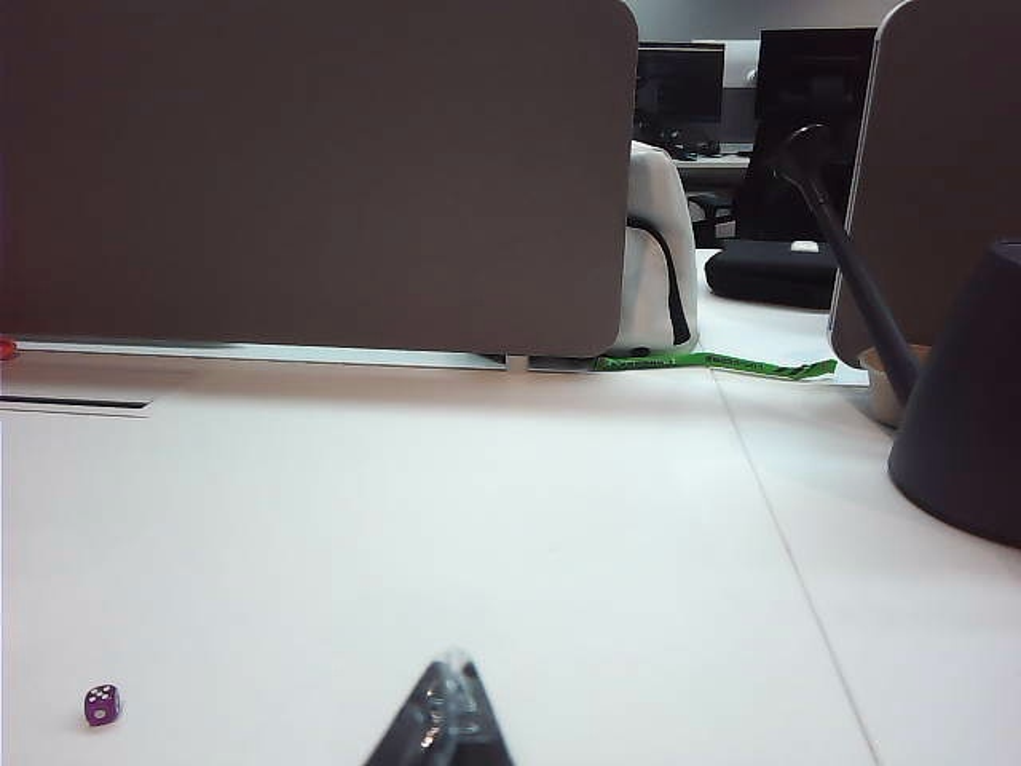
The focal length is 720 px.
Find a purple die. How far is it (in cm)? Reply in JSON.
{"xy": [102, 706], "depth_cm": 31.6}
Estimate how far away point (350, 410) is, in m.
0.645
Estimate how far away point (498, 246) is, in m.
0.684
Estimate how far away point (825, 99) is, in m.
2.749
